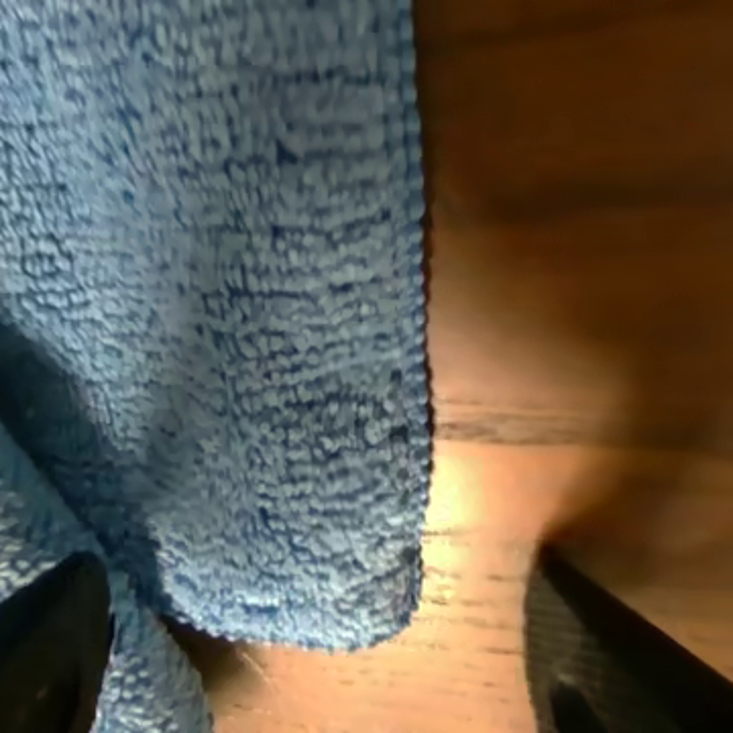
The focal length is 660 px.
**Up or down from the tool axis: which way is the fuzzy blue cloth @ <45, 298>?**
up

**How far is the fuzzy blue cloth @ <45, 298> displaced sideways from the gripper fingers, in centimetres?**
3.5 centimetres left

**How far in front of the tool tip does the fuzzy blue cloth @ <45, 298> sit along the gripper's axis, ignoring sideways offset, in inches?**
0.4 inches

